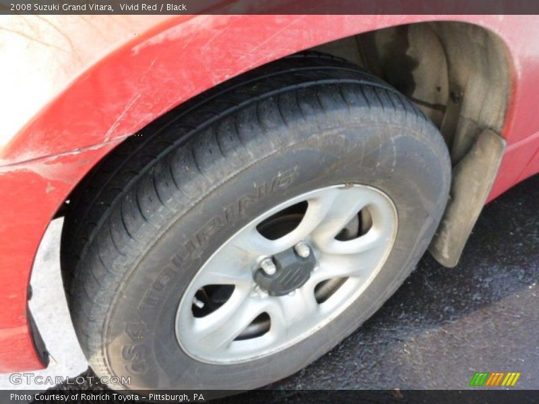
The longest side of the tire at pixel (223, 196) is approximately 0.7 m.
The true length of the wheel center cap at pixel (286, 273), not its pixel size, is 0.1 m.
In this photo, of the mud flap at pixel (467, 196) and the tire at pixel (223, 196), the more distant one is the mud flap.
